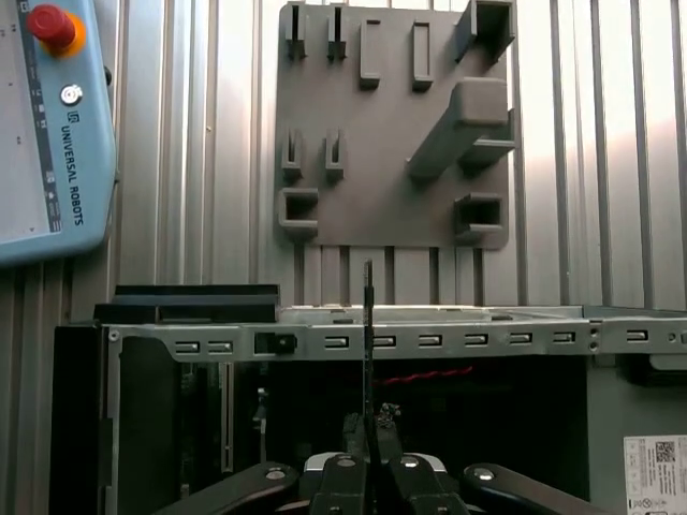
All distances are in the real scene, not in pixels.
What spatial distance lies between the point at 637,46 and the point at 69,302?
566mm

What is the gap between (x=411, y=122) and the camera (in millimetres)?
374

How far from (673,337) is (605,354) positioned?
0.03m

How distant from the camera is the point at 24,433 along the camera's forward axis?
34.8cm

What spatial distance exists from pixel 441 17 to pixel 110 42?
29.8cm

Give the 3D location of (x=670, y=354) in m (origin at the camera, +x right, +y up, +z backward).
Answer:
(0.162, -0.045, -0.208)

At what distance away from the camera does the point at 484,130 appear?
24.4cm

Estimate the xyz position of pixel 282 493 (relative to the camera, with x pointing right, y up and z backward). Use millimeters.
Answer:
(-14, -54, -99)

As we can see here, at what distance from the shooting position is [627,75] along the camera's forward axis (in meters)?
0.40

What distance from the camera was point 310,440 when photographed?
0.35 m

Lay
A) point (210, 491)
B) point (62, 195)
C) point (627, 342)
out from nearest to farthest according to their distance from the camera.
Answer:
point (210, 491), point (627, 342), point (62, 195)

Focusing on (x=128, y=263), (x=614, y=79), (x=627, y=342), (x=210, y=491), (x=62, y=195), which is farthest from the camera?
(x=614, y=79)

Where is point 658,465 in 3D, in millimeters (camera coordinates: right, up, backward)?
(163, -104, -217)

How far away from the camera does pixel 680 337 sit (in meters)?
0.21

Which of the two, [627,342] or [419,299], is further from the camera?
[419,299]

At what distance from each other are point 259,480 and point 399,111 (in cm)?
33.8

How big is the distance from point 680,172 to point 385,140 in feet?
0.91

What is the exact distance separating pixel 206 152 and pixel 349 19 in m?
0.17

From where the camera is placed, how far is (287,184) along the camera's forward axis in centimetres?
36.9

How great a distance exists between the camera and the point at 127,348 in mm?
203

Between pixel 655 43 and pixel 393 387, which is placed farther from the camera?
pixel 655 43

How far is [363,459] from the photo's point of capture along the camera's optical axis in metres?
0.12

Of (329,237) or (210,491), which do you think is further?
(329,237)
